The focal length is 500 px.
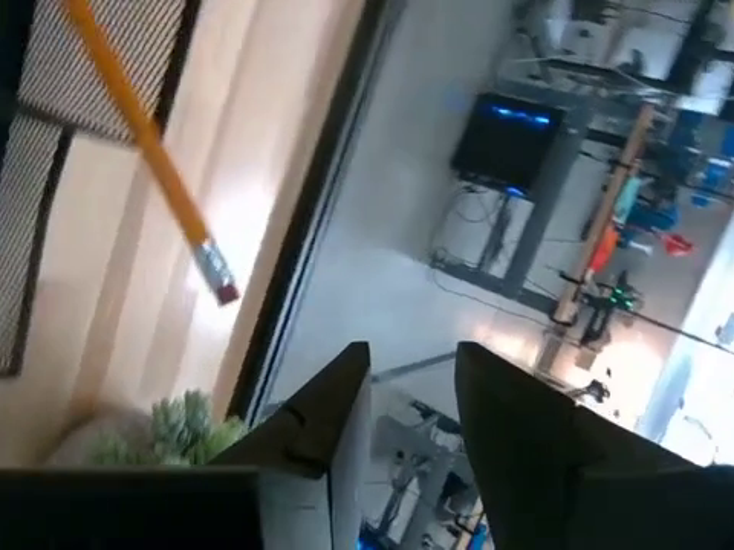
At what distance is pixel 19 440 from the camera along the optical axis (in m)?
0.270

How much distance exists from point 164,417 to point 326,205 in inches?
9.18

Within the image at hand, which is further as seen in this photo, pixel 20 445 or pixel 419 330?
pixel 419 330

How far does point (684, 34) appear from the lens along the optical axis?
2029 mm

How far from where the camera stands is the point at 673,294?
112.75 inches

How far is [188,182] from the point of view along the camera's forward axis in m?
0.304

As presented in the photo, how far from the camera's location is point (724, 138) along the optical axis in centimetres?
239.9

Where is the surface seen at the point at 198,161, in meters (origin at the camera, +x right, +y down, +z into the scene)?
(-0.103, -0.070, 0.304)

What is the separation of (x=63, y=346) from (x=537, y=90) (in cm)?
240.3

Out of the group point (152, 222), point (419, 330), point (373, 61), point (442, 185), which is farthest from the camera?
point (419, 330)

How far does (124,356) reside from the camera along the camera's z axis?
31.0 centimetres

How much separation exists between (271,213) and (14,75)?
196mm

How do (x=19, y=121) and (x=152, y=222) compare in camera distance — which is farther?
(x=152, y=222)

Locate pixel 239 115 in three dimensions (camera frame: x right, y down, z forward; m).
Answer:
(-0.082, -0.103, 0.319)

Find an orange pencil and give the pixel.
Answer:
(147,139)

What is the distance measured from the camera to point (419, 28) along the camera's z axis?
172.8cm

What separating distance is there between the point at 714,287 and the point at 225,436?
333.7 centimetres

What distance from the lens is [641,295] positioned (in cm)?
293.9
